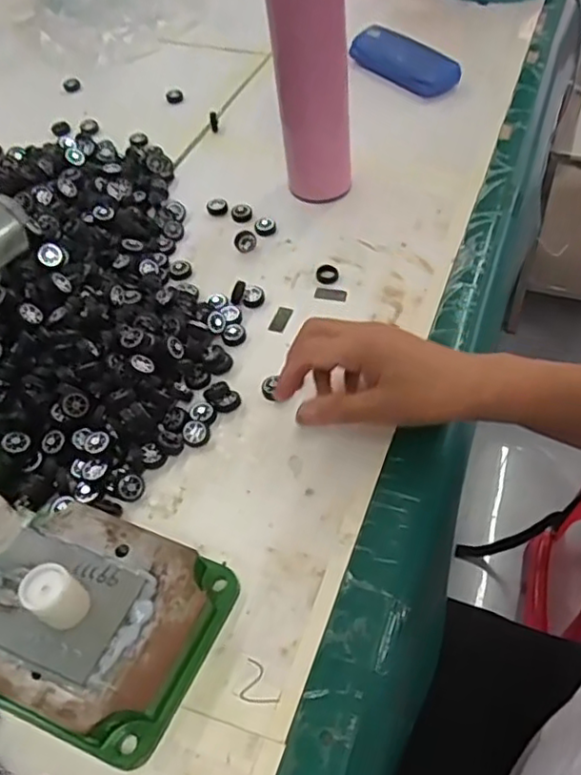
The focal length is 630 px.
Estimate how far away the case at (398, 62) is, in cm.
77.3
